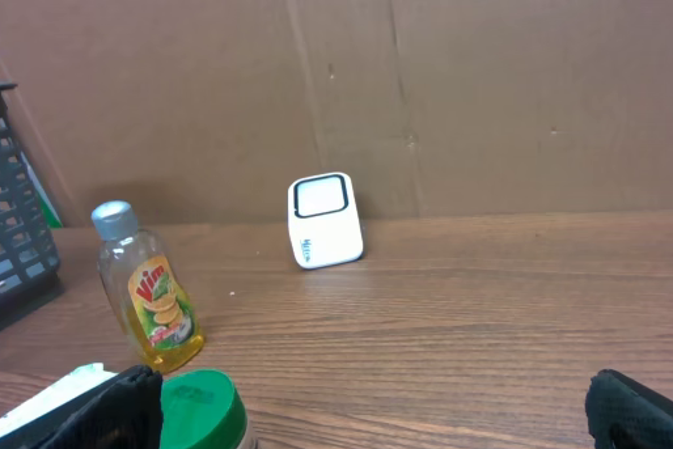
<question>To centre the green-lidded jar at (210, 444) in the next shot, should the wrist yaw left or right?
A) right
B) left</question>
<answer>B</answer>
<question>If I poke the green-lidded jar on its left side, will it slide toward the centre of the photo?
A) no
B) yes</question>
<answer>B</answer>
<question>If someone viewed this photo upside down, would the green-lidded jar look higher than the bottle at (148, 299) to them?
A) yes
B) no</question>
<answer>A</answer>
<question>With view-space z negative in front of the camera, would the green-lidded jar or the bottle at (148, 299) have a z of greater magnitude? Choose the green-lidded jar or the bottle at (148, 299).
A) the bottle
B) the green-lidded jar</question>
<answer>A</answer>
